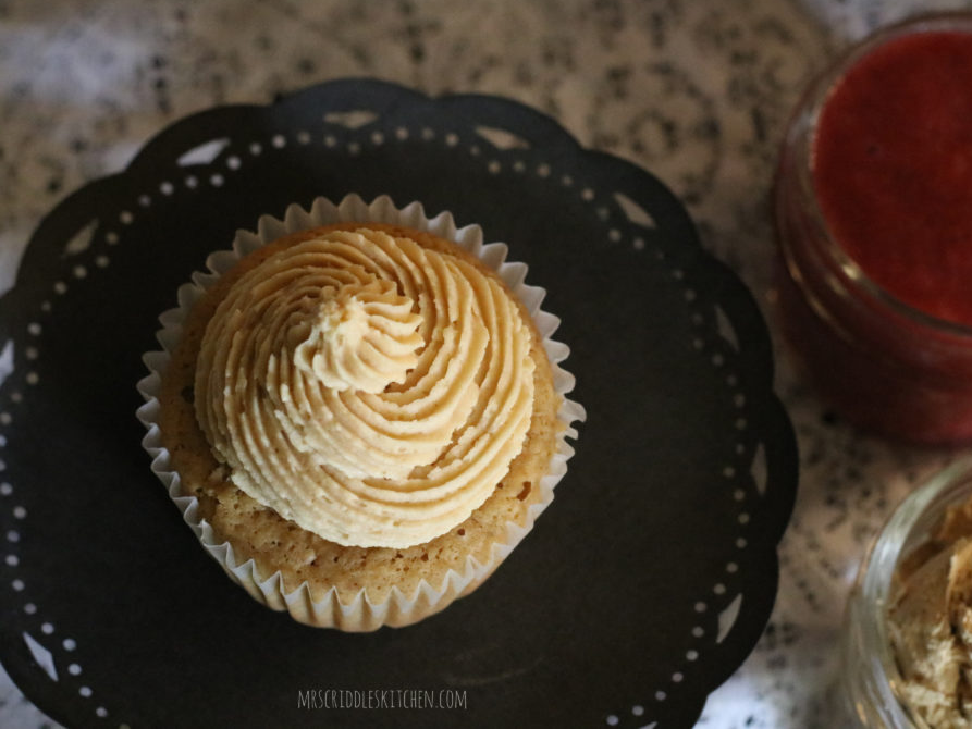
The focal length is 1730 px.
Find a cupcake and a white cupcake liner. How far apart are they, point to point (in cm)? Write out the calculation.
Cupcake: pixel (360, 412), depth ≈ 25.8 cm
White cupcake liner: pixel (300, 592), depth ≈ 27.5 cm
Offset in the image plane ≈ 3.1 cm
Depth offset = 27.5 - 25.8 = 1.7 cm
Distance = √(offset in the image plane² + depth offset²) = √(3.1² + 1.7²) = 3.5 cm
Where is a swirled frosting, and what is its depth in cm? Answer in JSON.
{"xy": [368, 385], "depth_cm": 25.6}
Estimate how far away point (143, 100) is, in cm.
31.9
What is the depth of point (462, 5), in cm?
33.4
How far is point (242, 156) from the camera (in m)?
0.306
